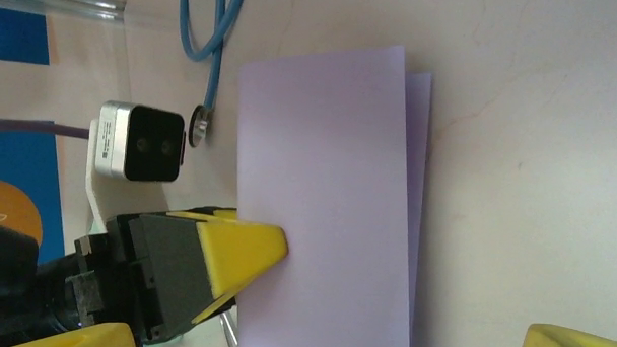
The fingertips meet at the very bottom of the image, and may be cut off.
The long two-layer strip at pixel (325,221) is located 9.4cm from the end effector's fingertips.
